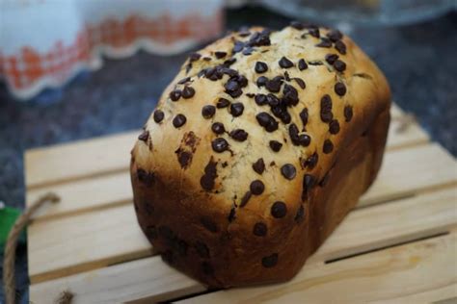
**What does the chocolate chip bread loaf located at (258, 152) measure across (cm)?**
Roughly 13.6 centimeters

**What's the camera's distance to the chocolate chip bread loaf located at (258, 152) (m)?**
Roughly 0.527 meters

